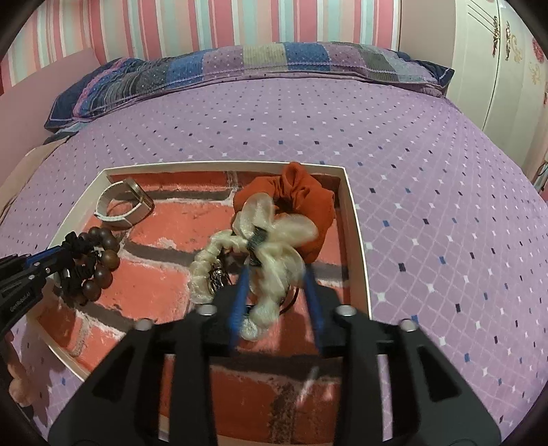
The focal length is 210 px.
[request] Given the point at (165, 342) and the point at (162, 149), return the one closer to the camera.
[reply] The point at (165, 342)
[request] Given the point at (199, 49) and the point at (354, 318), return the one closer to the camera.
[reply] The point at (354, 318)
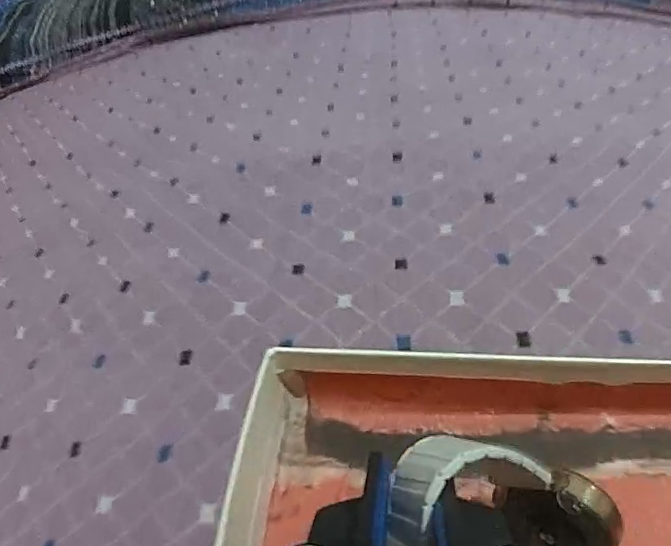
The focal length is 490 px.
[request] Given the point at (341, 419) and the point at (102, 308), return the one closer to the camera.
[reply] The point at (341, 419)
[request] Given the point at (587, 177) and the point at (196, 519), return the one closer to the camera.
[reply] The point at (196, 519)
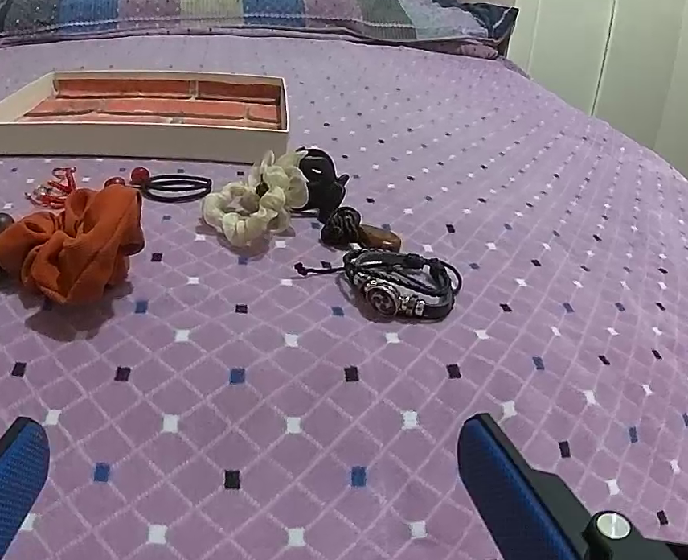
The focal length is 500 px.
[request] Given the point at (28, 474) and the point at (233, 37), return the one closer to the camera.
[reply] The point at (28, 474)
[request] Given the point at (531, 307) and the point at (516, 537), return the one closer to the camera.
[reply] The point at (516, 537)
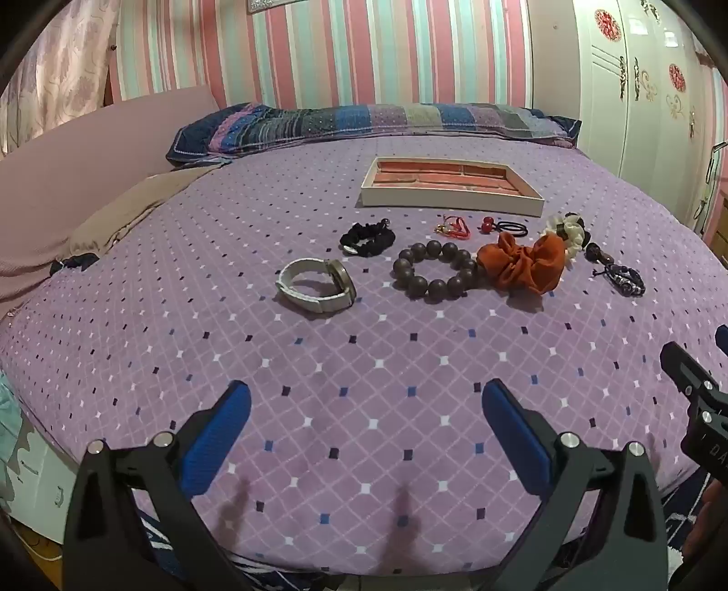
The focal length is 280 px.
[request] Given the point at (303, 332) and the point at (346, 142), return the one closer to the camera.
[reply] The point at (303, 332)
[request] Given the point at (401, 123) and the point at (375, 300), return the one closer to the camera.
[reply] The point at (375, 300)
